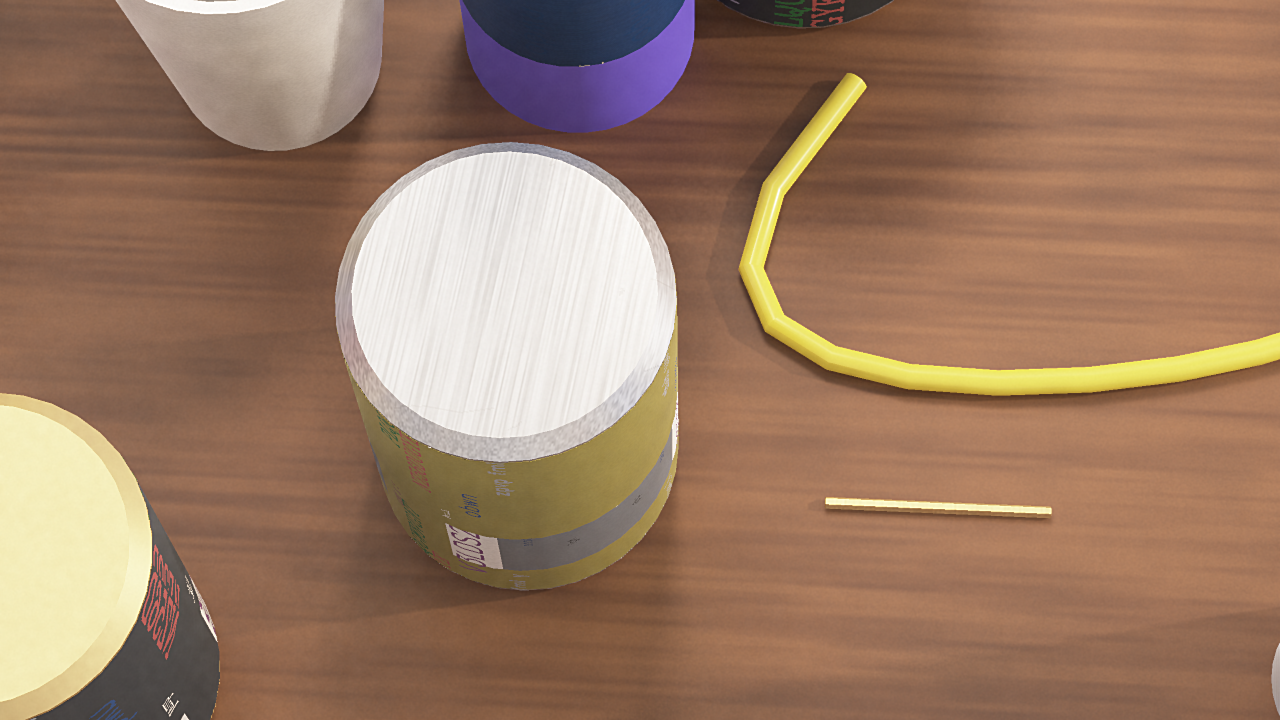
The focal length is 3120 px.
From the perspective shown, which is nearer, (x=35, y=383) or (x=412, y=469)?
(x=412, y=469)

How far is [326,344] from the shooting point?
0.785 meters

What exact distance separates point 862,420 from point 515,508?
11.8 centimetres

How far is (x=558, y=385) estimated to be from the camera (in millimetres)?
663

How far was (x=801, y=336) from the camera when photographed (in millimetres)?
777

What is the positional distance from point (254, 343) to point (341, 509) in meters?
0.050

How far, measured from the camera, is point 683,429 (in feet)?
2.545

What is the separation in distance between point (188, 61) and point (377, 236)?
9.4cm

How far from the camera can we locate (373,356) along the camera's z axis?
2.186ft

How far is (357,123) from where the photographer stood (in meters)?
0.805

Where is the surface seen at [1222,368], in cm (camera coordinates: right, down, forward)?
(14.5, 0.2, 77.4)

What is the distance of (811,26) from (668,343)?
0.538 feet

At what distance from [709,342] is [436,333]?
0.429ft

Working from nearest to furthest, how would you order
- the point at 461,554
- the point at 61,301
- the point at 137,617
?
the point at 137,617, the point at 461,554, the point at 61,301

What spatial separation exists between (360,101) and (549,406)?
166 millimetres

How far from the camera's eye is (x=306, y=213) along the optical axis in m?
0.797

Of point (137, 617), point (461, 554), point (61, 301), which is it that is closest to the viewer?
point (137, 617)

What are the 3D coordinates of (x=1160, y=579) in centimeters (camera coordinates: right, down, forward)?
(12.7, 5.4, 76.1)

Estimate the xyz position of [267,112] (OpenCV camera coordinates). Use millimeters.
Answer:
(-92, -61, 772)

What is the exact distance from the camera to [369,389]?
66.7 cm

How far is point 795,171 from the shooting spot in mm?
793

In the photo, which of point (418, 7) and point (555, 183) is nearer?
point (555, 183)
